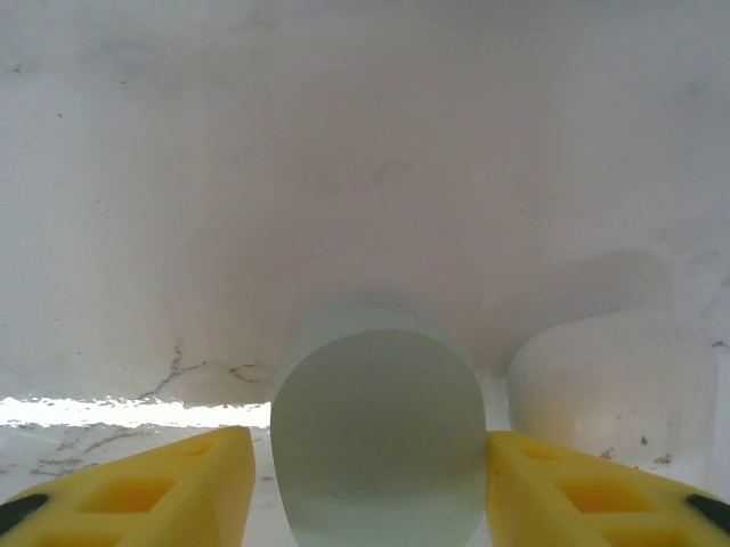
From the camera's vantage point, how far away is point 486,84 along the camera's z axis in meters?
0.088

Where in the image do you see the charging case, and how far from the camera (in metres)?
(375, 438), 0.083 metres

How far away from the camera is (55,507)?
0.060 meters

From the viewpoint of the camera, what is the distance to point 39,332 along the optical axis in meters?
0.093

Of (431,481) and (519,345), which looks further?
(519,345)

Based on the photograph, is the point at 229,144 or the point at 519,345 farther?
the point at 519,345

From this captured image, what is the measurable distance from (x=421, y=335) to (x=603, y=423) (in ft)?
0.156

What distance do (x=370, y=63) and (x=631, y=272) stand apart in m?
0.075

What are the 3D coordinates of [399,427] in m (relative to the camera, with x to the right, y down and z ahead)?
(0.006, 0.028, 0.083)

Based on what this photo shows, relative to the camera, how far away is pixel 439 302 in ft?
0.332

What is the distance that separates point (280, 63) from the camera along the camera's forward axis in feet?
0.270

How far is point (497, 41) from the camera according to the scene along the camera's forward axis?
3.36 inches

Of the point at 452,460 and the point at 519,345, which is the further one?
the point at 519,345

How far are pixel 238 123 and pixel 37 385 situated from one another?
0.237ft

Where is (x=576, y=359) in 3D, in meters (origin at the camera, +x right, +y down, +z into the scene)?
(0.046, 0.018, 0.098)

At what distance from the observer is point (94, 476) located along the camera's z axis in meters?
0.069

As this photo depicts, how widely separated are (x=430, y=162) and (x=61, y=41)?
0.229ft

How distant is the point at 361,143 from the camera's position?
8.8 centimetres
